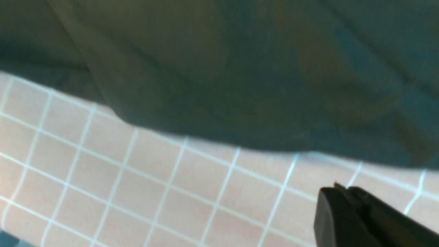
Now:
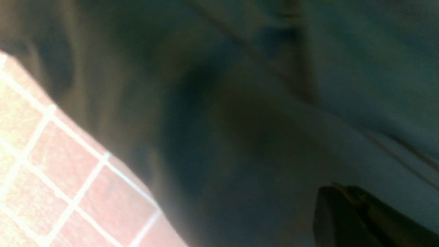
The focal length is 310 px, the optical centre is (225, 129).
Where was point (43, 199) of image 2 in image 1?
out of view
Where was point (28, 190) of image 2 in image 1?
out of view
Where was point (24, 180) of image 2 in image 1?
out of view
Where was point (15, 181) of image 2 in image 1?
out of view
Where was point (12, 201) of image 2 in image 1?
out of view
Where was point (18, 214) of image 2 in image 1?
out of view
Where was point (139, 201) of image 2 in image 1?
out of view
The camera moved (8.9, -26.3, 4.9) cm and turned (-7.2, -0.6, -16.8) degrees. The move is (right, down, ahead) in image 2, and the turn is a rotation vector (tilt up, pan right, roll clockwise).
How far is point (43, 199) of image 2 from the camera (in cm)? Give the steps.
In image 1: out of view, so can't triangulate
Depth by eye ≈ 20.6 cm
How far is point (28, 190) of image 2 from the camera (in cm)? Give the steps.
In image 1: out of view, so can't triangulate
Depth by eye ≈ 20.8 cm
